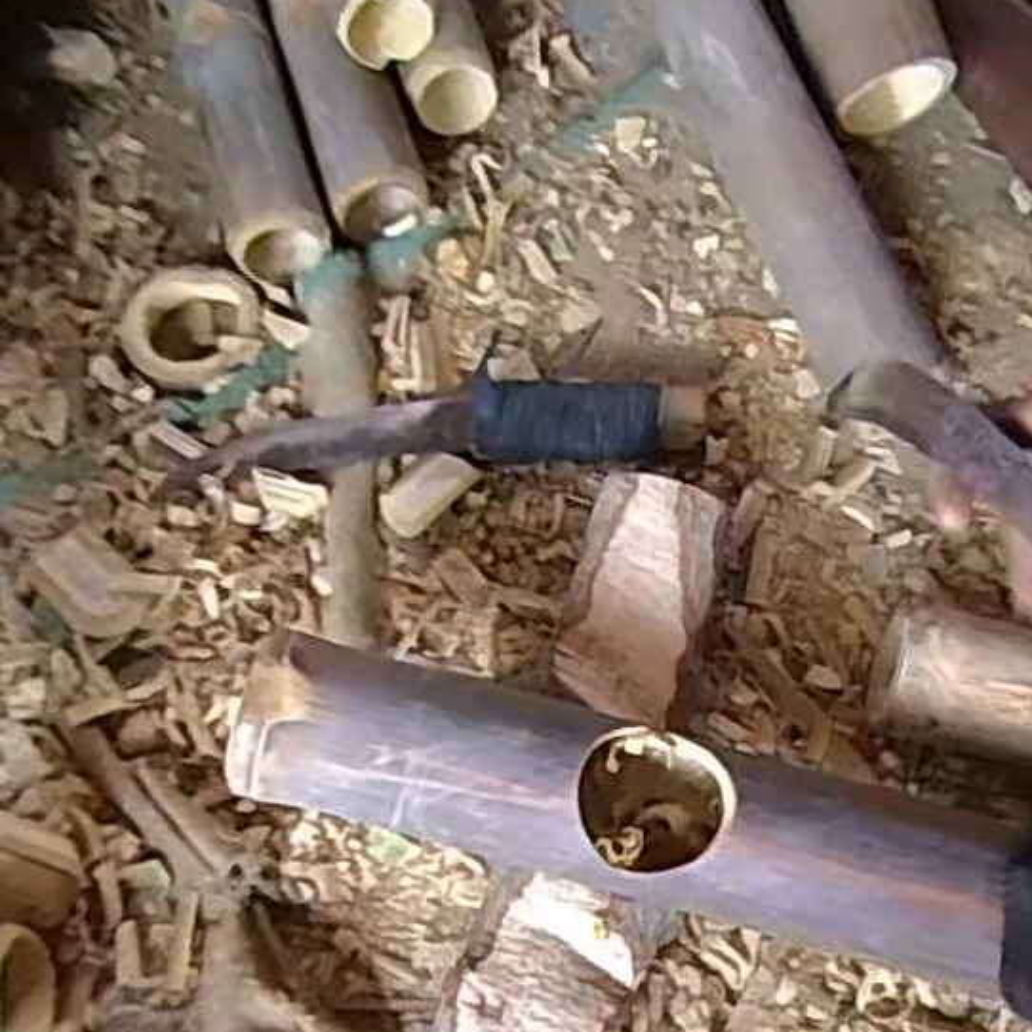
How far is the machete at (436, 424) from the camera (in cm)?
64.1
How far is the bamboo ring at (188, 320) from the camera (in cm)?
66.9
